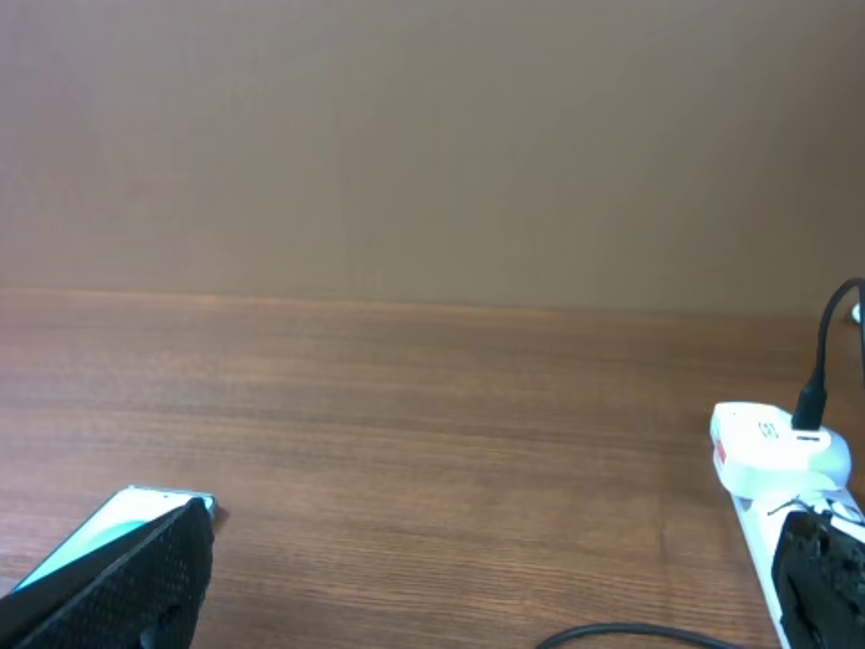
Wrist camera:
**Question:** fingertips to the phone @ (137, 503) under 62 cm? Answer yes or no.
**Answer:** Yes.

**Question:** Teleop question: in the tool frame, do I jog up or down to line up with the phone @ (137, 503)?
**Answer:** Down.

